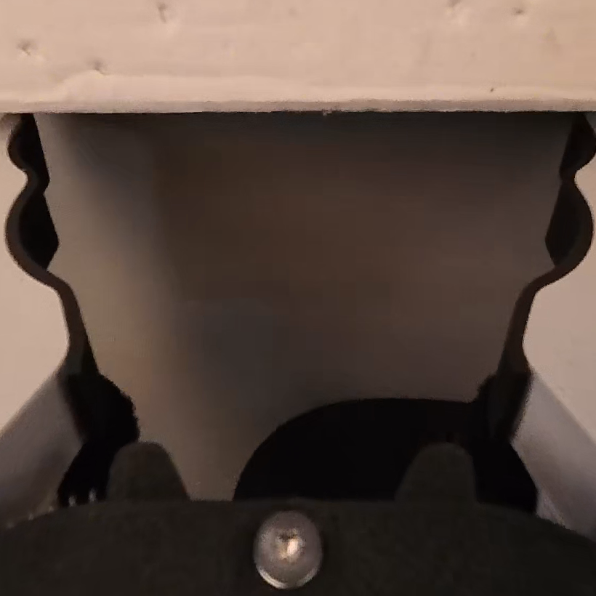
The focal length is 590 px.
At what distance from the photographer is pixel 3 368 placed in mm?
75

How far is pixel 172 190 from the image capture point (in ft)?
0.514

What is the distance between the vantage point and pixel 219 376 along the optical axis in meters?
0.180

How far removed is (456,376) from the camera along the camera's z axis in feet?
0.567

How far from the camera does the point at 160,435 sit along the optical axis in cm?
19.1

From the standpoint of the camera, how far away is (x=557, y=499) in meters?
0.076
